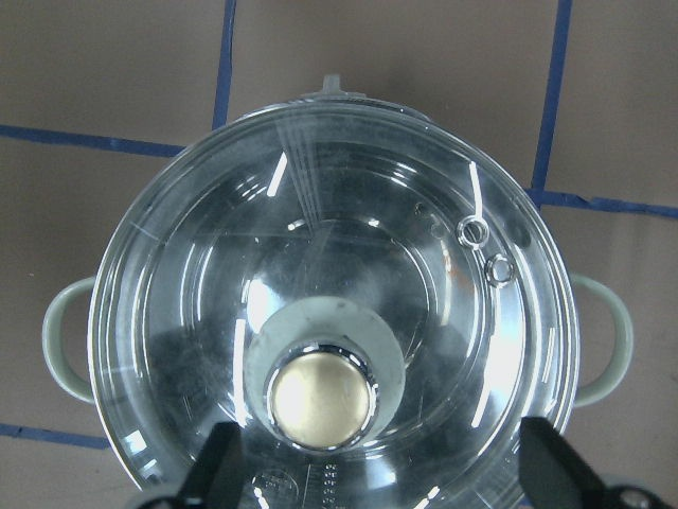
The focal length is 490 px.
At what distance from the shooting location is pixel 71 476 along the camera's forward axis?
1.321 ft

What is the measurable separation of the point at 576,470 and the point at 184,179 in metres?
0.197

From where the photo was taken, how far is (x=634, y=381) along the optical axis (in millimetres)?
378

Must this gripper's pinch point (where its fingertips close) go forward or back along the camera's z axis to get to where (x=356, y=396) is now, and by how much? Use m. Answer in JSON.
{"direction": "forward", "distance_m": 0.026}

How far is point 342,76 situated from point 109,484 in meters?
0.373

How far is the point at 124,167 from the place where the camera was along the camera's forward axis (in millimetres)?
375

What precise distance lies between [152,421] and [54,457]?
220 mm

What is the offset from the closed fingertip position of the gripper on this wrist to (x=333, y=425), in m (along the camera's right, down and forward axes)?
(-0.015, 0.007, 0.027)

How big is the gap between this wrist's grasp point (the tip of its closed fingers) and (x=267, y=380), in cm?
5.1

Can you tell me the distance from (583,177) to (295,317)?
26.6 cm

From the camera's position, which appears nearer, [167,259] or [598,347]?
[167,259]

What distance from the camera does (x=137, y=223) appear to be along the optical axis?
240 mm

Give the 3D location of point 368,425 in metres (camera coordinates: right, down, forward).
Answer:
(0.010, 0.065, 0.188)

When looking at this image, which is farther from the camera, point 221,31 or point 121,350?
point 221,31

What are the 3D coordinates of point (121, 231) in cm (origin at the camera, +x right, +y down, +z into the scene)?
(-10.8, -1.1, 24.1)

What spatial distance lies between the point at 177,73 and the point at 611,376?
347 mm

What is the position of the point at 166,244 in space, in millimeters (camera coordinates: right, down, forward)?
(-87, -5, 247)

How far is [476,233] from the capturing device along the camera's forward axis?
0.240 m

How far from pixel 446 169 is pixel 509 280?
0.062 meters

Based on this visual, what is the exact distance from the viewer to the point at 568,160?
1.189 ft

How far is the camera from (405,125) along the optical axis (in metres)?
0.228

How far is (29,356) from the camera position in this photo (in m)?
0.394

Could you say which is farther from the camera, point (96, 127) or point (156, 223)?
point (96, 127)

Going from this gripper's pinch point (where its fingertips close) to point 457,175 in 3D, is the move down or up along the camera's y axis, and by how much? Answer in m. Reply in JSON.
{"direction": "up", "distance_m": 0.095}

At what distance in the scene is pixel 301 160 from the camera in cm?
24.2

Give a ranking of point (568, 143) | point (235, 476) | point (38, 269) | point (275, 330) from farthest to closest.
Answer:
point (38, 269) > point (568, 143) > point (275, 330) > point (235, 476)

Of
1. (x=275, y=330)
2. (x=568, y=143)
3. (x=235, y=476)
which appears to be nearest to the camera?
(x=235, y=476)
